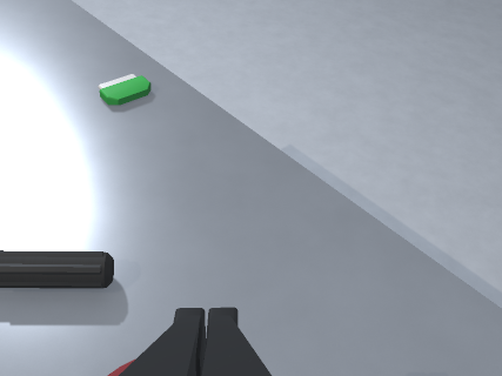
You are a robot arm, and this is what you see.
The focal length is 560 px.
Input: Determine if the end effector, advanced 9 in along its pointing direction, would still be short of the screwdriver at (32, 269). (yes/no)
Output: No
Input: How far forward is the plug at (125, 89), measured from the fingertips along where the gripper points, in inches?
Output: 12.4
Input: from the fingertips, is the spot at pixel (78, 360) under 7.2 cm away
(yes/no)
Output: No
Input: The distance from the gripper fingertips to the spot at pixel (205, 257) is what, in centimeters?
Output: 17.8
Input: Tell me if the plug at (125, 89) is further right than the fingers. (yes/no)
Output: No
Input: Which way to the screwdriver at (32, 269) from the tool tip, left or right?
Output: left
